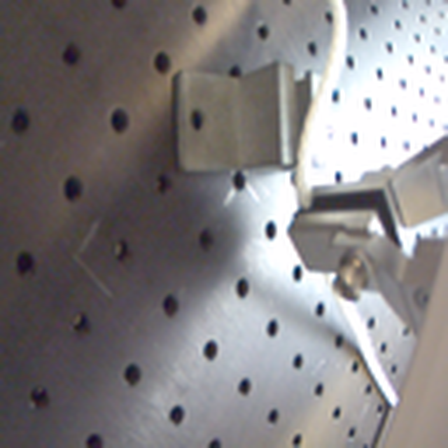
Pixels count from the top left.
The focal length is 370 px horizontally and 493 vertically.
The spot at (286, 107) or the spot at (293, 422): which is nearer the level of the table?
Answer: The spot at (293, 422).
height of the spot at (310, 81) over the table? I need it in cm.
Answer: 2.6 centimeters.
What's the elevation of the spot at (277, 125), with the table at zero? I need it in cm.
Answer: 2.6 centimeters.
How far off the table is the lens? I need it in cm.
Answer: 12.2 centimeters.
